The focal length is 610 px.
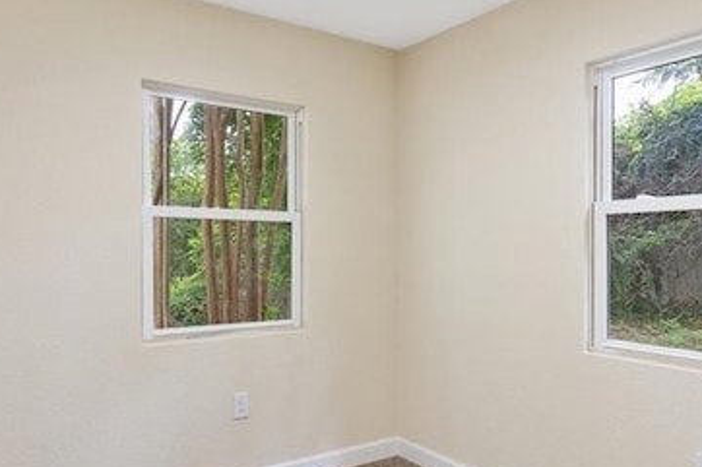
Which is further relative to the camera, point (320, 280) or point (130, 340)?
point (320, 280)

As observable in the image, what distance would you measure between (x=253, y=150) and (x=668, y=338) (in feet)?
6.81

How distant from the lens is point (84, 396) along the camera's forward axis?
8.30 ft

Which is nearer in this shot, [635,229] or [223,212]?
[635,229]

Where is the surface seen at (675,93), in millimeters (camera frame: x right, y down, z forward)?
(1248, -539, 2347)

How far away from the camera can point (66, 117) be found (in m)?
2.49

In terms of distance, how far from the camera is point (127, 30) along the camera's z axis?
2.64m

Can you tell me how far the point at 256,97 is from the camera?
3031mm

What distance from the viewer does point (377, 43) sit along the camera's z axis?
3459 mm

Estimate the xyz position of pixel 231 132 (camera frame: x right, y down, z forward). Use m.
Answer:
(-0.61, -0.52, 3.08)

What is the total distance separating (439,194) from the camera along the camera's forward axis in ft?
10.8

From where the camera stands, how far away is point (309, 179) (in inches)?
128

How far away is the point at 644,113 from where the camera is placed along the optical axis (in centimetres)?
245

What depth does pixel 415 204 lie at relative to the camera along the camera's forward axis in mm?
3448

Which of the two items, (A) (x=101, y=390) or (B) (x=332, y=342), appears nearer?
(A) (x=101, y=390)

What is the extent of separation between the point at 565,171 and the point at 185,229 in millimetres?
1763

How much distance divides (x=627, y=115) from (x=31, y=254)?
8.12 ft

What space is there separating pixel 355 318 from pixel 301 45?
4.96ft

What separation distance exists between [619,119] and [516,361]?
3.82 feet

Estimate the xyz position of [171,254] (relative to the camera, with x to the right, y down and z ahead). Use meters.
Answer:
(-0.85, 0.10, 2.87)

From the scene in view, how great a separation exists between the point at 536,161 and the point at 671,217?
62 centimetres
